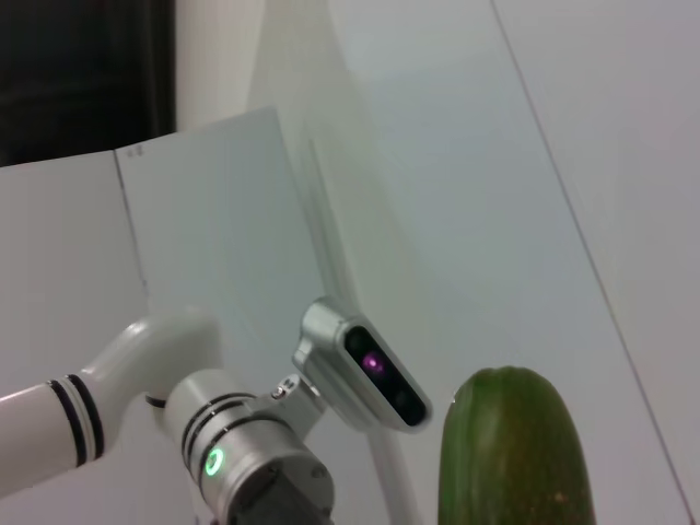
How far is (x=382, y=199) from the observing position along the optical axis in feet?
3.388

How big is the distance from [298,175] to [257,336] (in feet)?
1.226

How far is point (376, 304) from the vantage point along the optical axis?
1.167 metres

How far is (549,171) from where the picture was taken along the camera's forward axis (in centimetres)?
63.1

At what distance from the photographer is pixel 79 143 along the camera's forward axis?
413.8 centimetres

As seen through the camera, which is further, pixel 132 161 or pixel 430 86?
pixel 132 161

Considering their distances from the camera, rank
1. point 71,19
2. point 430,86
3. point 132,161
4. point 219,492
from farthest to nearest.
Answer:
point 71,19 > point 132,161 > point 430,86 > point 219,492

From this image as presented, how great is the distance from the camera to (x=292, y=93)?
1.368 metres

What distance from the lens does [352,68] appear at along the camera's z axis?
1028 mm

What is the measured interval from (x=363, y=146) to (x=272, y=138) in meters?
0.433

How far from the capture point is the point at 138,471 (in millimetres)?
1293

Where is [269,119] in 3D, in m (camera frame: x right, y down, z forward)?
(-0.192, -0.318, 1.449)

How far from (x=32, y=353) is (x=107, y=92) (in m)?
2.959

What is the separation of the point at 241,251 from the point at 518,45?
861mm

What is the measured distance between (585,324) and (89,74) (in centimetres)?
373.0

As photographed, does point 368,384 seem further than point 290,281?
No

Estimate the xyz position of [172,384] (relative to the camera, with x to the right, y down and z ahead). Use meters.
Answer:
(-0.118, 0.076, 0.425)

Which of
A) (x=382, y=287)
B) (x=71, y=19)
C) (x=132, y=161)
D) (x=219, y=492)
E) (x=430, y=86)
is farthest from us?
(x=71, y=19)

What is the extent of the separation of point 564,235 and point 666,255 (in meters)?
0.117

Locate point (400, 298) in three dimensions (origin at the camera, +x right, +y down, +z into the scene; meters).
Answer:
(0.069, 0.053, 1.050)

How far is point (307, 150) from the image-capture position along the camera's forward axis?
1354 mm

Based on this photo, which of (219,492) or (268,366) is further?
(268,366)

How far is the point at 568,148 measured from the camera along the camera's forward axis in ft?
1.973
